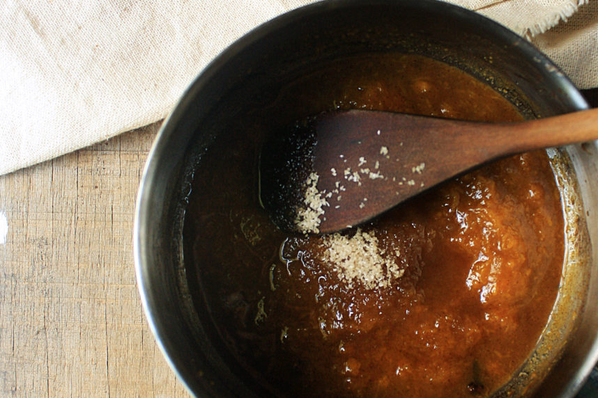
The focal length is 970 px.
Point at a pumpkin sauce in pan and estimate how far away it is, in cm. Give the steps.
Position in the image: (385, 274)
Edge pixels: (187, 271), (564, 258)
Span in the image = sqrt((564 - 187)**2 + (271 - 258)**2) = 377 px
Actual span ~ 12.4 cm
Depth = focal length * actual span / span in the image = 970 * 12.4 / 377 = 31.9 cm
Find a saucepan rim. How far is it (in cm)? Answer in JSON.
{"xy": [419, 5], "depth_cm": 28.8}
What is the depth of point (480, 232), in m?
0.317
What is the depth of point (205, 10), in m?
0.330
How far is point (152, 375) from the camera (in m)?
0.344
